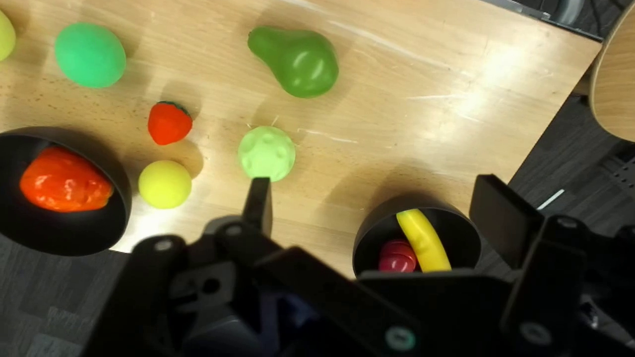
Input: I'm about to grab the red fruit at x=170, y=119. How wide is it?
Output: Looks like 45 millimeters.
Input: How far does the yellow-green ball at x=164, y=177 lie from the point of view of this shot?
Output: Its depth is about 423 millimeters.
